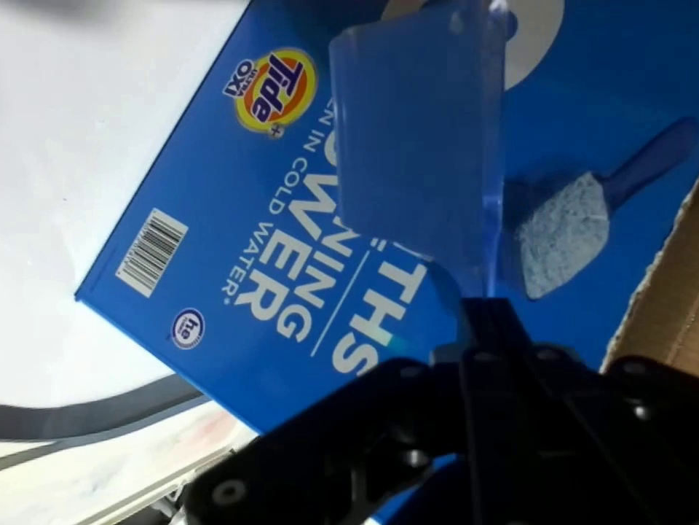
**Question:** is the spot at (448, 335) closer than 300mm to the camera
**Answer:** yes

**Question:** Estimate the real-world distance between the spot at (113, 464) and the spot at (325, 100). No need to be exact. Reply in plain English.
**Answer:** Around 264mm.

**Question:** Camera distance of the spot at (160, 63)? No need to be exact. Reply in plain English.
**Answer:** The depth is 276mm.

